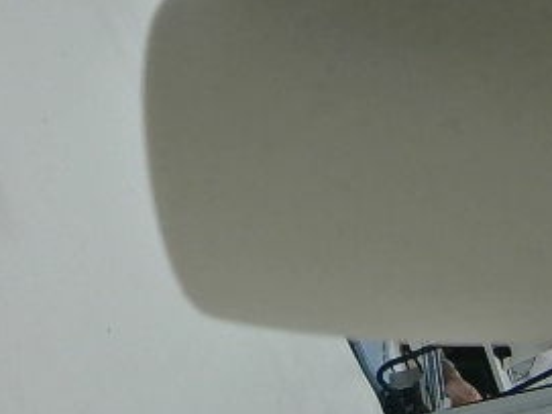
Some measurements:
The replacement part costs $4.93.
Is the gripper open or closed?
I can't tell, because no gripper fingers can be clearly made out in this photo.

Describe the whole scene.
A large, smooth, grey-beige shape with rounded corners fills much of the view and is out of focus. A plain pale surface lies behind it on the left. At the bottom right there is a small cluttered area with a dark cable and other items that are hard to make out.

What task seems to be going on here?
The task isn't clear, since a large blurry shape blocks most of the view.

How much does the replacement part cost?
$4.93

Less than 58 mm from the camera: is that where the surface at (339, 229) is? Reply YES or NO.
NO.

